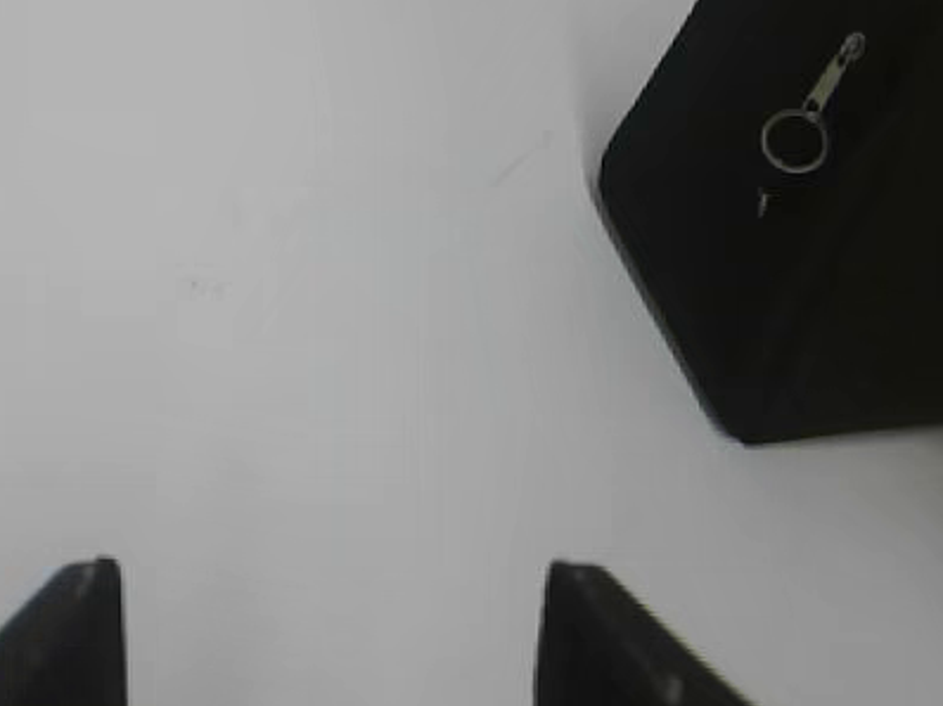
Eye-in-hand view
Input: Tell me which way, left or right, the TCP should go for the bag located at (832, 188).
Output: Right.
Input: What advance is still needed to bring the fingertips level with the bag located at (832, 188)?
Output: About 29 centimetres.
